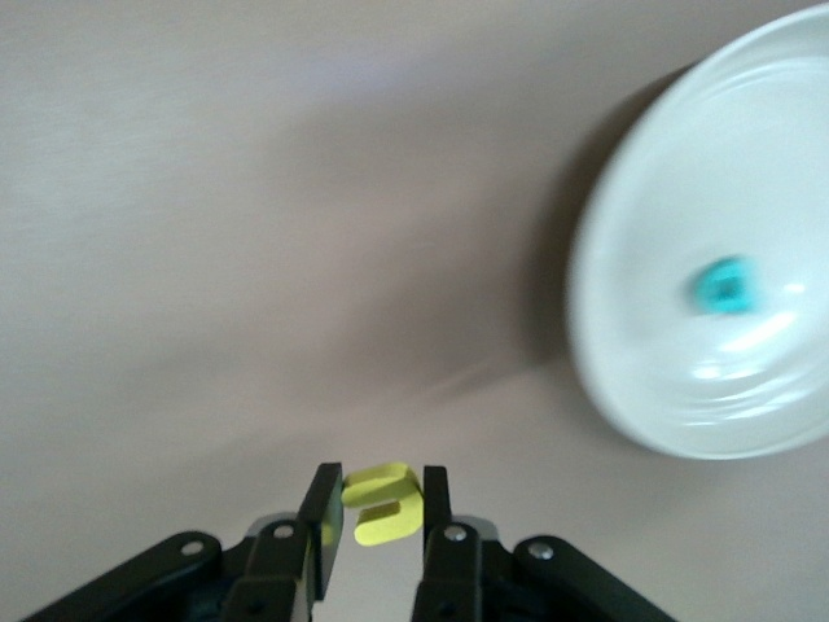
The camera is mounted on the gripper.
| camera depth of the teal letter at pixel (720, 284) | 0.231m |
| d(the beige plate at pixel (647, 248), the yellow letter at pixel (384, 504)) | 0.162m |
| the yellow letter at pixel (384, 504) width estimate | 0.020m |
